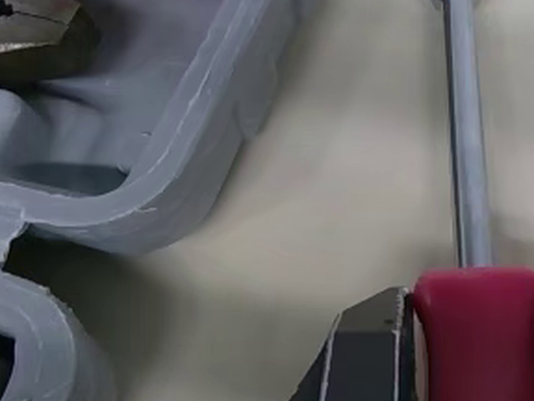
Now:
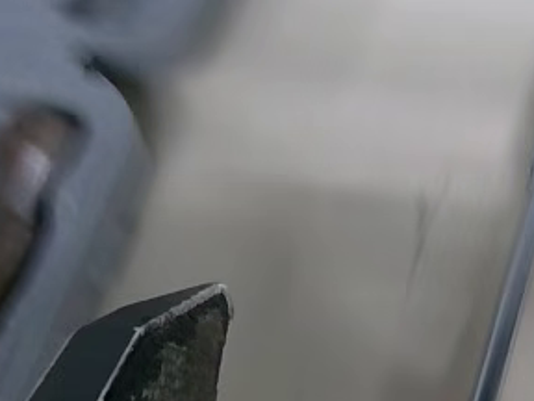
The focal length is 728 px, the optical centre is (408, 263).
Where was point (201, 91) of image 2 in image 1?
[211, 273]
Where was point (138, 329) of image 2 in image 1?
on the gripper
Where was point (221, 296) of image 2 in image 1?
on the gripper
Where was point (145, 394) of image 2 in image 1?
on the gripper
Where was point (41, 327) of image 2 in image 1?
out of view
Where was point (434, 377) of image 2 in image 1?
out of view
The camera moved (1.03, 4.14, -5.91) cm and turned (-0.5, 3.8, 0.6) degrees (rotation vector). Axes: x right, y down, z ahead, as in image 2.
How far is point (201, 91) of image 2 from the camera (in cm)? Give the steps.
In image 1: (211, 273)
Lens distortion: small
Corrected for the turn = (211, 273) rotated by (0.5, -3.8, -0.6) degrees = (158, 269)
Disparity in y = 269 - 91 = 178 px
Pixels from centre = 269 - 263 = 6 px
Depth = (focal length * move down - pixels from centre * move ahead) / disparity = (728 * 4.14 - 6 * (-5.91)) / 178 = (3013.92 - (-35.46)) / 178 = 3049.38 / 178 = 17.1 cm
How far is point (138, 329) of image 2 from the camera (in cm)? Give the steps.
In image 1: it moves with the camera, so can't triangulate
Depth ≈ 7.3 cm
